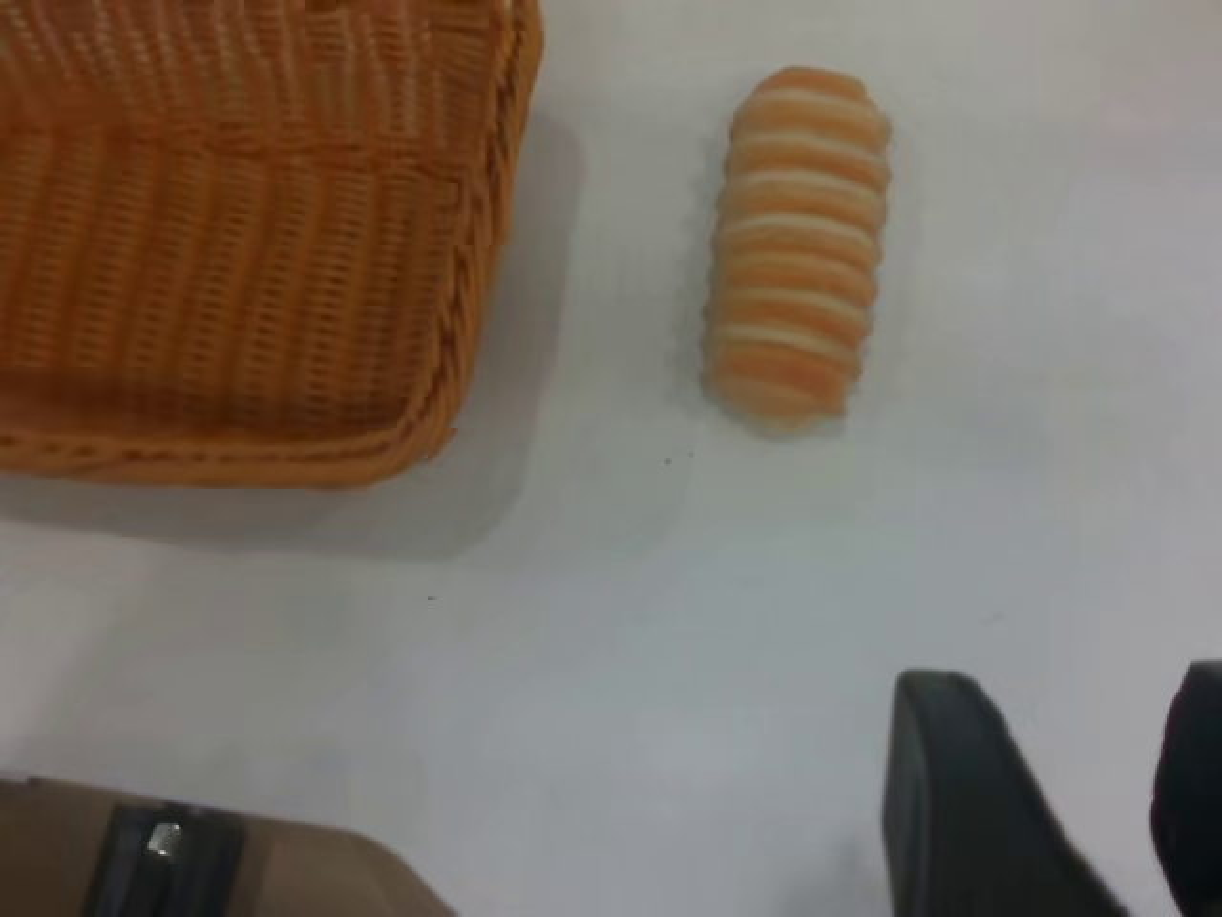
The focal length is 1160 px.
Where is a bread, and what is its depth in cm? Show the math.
Position in the image: (797, 245)
Edge pixels: (779, 430), (816, 69)
Size in the image = sqrt((816 - 779)**2 + (430 - 69)**2) = 363 px
Actual size ~ 14.4 cm
Distance = focal length * actual size / size in the image = 1160 * 14.4 / 363 = 46.0 cm
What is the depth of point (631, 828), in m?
0.41
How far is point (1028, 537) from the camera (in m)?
0.43
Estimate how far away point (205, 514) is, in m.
0.46
